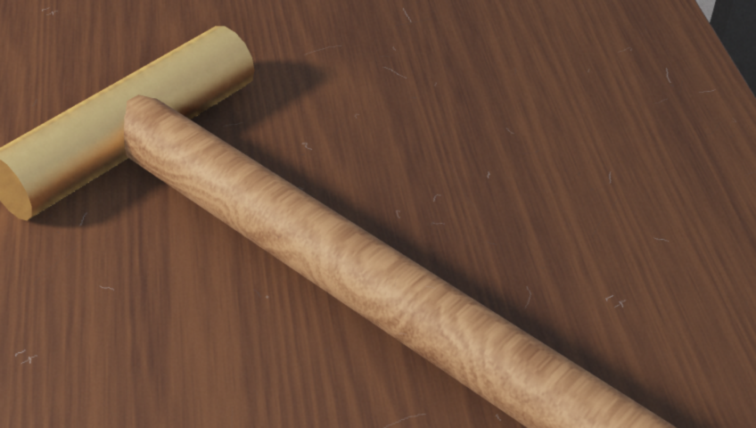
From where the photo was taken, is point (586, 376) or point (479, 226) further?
point (479, 226)

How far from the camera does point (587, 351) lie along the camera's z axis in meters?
0.402

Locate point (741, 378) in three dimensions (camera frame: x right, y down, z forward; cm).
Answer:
(11.9, 5.4, 39.6)

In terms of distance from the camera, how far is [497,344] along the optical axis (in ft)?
1.215

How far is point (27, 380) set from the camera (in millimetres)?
385

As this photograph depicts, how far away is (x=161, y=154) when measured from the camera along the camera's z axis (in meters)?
0.437

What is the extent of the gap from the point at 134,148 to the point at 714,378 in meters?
0.220

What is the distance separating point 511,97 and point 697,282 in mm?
118

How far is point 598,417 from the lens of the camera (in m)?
0.352

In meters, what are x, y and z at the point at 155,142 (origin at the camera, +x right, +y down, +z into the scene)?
(-0.081, -0.026, 0.439)

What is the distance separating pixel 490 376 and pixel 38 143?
0.182m

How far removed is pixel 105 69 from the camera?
50.5 centimetres

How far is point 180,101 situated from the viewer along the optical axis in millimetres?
462

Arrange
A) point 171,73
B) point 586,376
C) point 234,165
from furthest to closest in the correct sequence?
point 171,73, point 234,165, point 586,376

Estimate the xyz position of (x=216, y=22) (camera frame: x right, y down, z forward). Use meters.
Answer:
(-0.071, -0.084, 0.533)

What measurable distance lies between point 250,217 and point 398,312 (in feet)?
0.218

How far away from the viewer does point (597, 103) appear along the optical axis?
1.642ft

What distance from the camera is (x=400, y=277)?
389 millimetres

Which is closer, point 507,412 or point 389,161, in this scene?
point 507,412

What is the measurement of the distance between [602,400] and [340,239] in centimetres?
10.2

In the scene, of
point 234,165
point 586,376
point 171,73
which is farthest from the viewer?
point 171,73

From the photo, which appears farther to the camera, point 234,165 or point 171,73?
point 171,73

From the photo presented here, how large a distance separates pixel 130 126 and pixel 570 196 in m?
0.166
